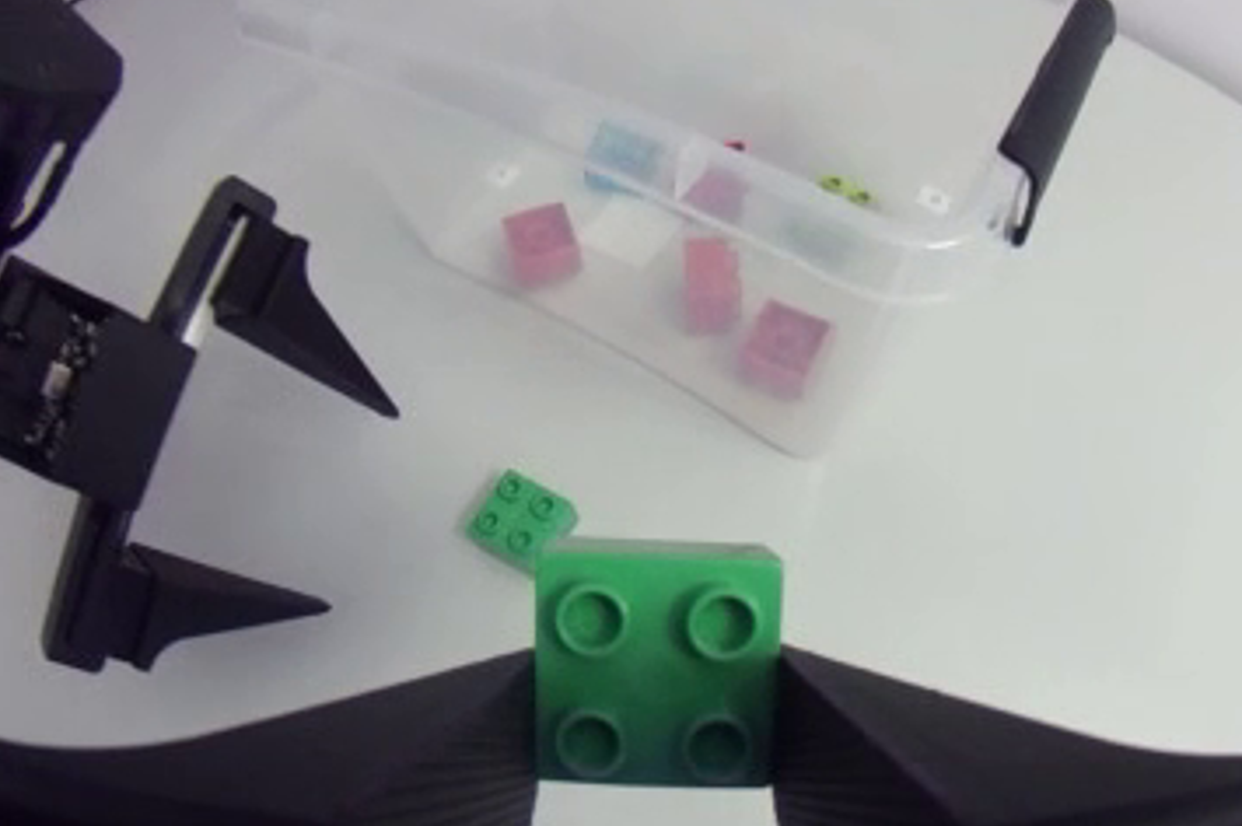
Q: I'd like to know the width of the green duplo brick located at 666,670.
A: 3 cm.
Q: How far back from the lens is the container located at 383,152?
A: 31 cm.
Q: How do the black handle located at 1058,78 and the green duplo brick located at 666,670 compare, which is closer to the camera?
A: The green duplo brick.
